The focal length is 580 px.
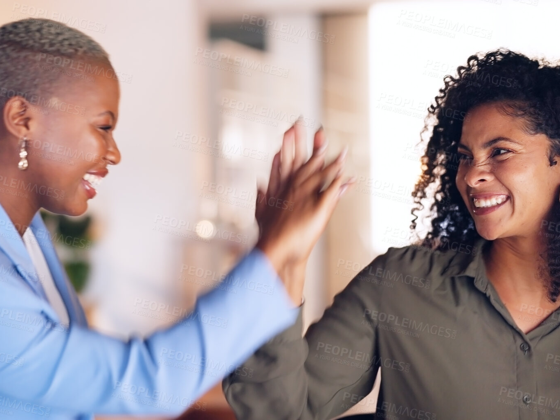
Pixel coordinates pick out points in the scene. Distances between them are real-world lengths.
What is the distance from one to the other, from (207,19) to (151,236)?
148cm

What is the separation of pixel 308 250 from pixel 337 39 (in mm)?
3232

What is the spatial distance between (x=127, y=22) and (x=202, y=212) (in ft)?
4.26

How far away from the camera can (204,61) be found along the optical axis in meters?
3.84

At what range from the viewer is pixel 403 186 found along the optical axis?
13.0ft

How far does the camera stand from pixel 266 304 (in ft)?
2.83

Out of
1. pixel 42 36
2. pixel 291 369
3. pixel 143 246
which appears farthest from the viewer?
pixel 143 246

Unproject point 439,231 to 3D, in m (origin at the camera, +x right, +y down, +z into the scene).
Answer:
(0.40, 0.05, 1.49)

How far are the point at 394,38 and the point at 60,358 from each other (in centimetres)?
332

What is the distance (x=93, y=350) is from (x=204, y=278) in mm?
3106

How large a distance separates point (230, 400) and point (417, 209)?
744 millimetres

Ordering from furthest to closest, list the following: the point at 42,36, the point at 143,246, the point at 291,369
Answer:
the point at 143,246, the point at 291,369, the point at 42,36

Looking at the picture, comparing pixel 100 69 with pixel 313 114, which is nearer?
pixel 100 69

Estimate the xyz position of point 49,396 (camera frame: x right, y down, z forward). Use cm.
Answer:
(-33, 27, 82)

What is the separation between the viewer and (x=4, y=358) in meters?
0.80

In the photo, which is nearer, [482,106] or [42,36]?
[42,36]

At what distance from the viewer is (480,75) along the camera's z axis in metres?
1.37

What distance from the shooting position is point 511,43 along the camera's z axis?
3.36 metres

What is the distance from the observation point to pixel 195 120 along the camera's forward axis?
3.82 metres

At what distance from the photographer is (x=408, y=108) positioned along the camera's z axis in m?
3.82

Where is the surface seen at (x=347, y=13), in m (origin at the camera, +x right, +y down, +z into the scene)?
(0.43, -1.27, 3.79)

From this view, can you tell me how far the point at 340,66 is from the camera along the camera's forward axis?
12.8 ft

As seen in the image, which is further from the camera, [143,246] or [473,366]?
[143,246]
